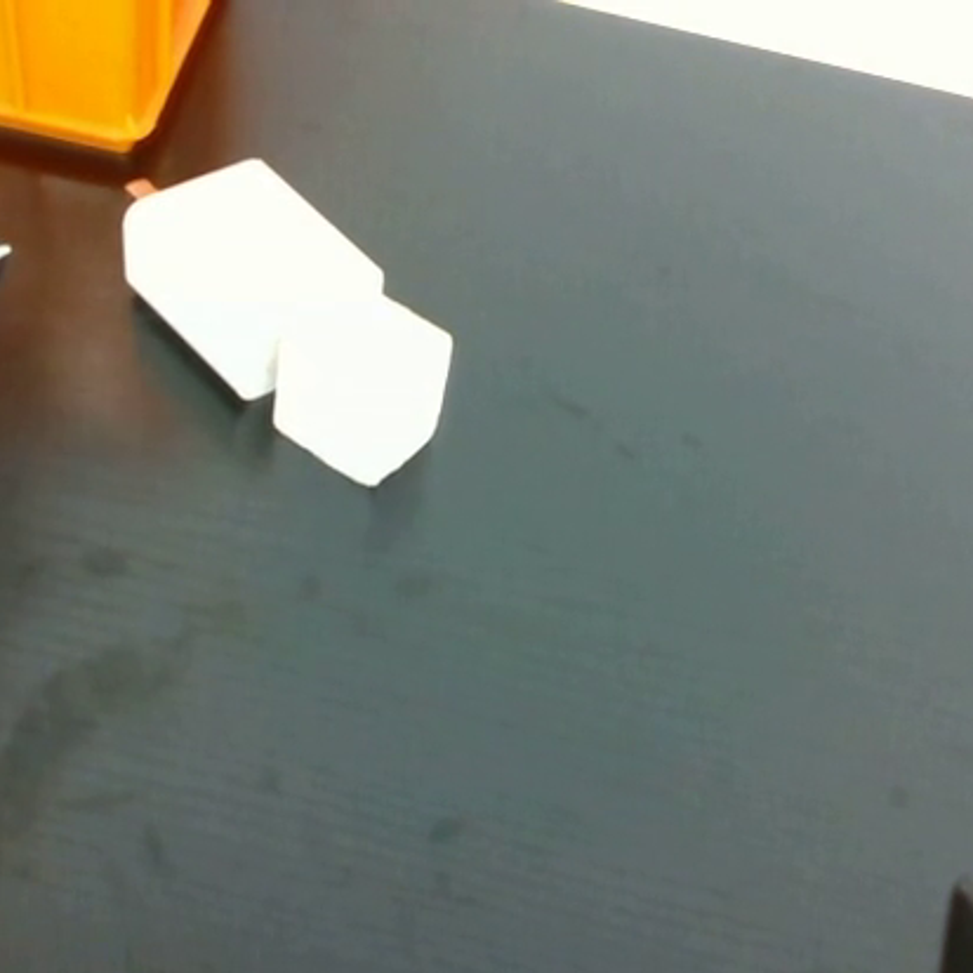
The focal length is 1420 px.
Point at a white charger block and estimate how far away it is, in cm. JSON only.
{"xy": [232, 257], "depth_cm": 35.4}
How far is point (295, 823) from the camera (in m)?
0.295
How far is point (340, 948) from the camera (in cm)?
28.0
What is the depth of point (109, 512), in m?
0.335
